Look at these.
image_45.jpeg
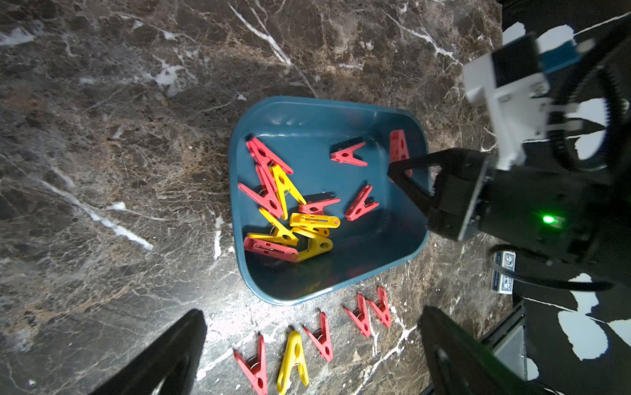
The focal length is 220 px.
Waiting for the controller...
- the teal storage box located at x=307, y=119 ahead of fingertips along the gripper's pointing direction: 17.7 centimeters
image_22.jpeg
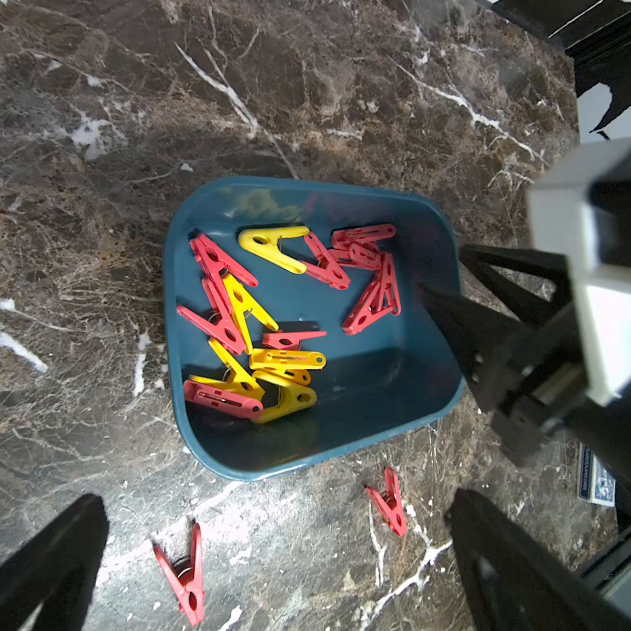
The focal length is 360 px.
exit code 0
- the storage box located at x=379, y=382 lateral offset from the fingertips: 9.6 centimeters right
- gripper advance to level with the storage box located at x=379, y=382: 19.8 centimeters
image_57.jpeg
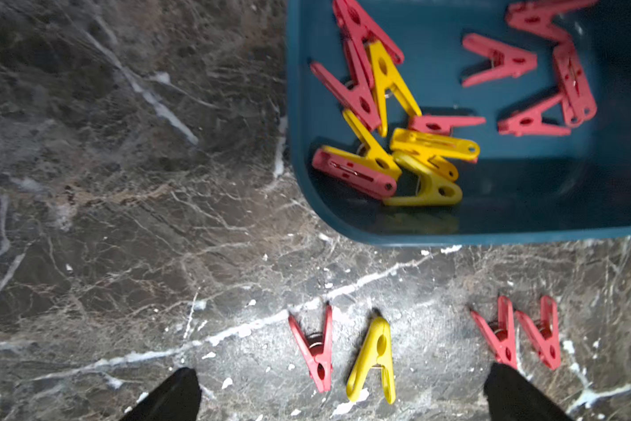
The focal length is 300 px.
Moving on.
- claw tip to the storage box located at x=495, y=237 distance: 11.3 centimeters
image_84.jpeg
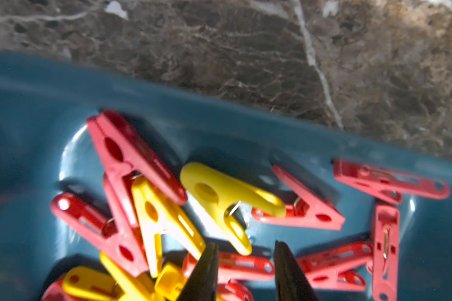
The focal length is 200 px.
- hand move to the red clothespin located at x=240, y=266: 0.2 centimeters left, 3.3 centimeters down and 1.4 centimeters forward
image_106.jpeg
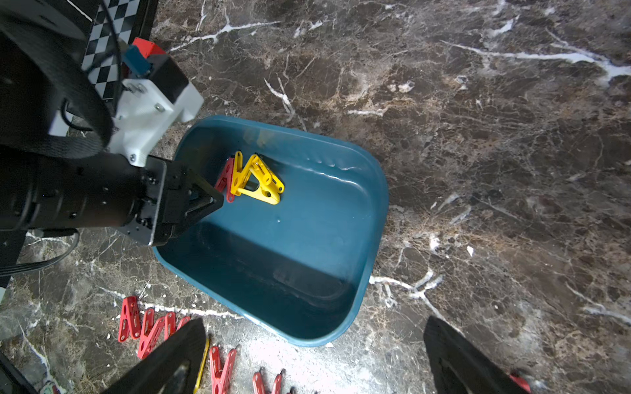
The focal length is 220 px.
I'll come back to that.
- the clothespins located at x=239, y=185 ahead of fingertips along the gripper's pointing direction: 20.0 centimeters
